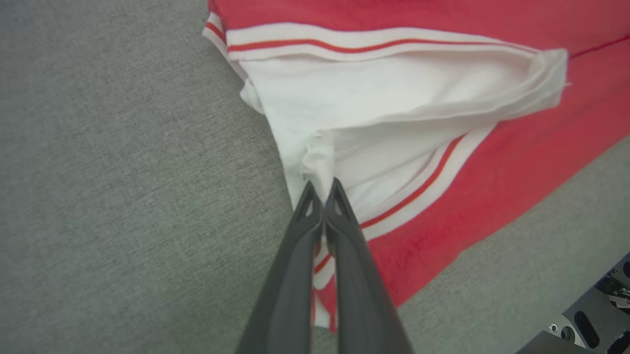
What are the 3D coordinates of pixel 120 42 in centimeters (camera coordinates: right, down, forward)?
(-10.9, -7.0, 12.8)

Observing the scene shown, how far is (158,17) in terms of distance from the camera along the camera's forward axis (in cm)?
13.2

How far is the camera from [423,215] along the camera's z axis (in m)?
0.12

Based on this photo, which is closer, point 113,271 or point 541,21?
point 113,271

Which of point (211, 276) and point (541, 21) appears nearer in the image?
point (211, 276)

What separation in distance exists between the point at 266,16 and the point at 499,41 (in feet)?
0.41

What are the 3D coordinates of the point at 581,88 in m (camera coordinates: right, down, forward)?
(0.160, -0.048, 0.137)

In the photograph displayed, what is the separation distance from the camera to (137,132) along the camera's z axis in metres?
0.12

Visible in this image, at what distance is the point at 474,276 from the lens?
0.422 ft

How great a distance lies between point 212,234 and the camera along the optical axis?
0.12 metres

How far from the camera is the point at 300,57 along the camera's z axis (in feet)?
0.38

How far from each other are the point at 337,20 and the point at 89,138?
0.14 metres

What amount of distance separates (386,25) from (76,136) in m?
0.17

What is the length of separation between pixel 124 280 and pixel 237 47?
0.12 meters

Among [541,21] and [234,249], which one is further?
[541,21]

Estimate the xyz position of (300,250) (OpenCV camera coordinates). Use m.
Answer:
(-0.005, 0.024, 0.070)

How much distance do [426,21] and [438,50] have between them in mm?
21

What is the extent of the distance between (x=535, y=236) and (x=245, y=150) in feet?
0.56

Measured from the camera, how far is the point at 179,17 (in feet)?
0.44

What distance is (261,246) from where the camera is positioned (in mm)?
117

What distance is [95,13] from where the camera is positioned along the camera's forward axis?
13.1cm
